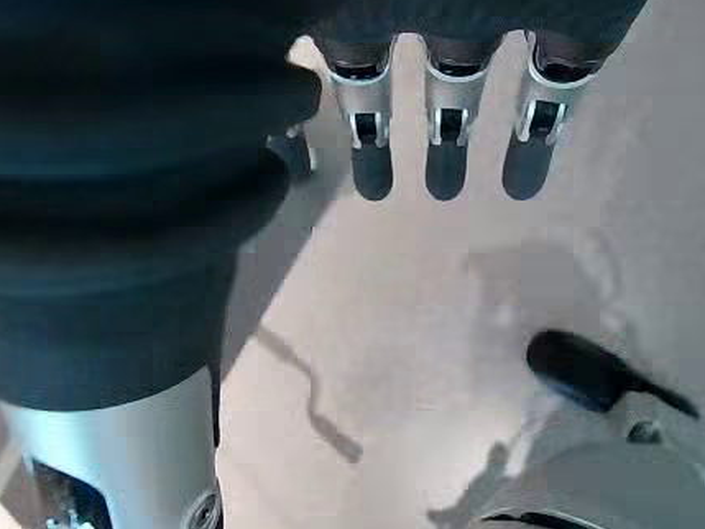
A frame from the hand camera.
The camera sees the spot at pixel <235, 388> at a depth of 0.74 m.
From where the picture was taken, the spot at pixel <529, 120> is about 0.15 m away.
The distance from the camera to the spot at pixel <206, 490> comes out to 0.10 m.
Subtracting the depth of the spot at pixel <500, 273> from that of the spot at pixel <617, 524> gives -0.44 m.
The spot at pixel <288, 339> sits 0.72 m from the camera.
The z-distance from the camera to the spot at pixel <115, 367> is 0.08 m.
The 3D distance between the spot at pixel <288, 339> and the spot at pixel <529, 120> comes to 0.60 m.
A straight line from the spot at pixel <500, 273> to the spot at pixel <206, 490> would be 0.57 m long.
